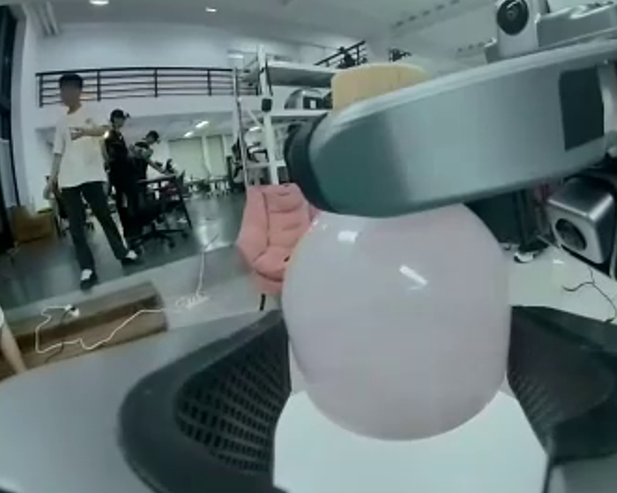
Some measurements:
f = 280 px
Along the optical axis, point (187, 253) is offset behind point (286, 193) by 0.6 meters.
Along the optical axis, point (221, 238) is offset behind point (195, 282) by 0.6 meters.
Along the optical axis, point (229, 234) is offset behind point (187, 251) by 0.5 meters.
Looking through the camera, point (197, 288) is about 2.6 meters away.
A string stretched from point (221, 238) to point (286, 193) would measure 1.3 meters.
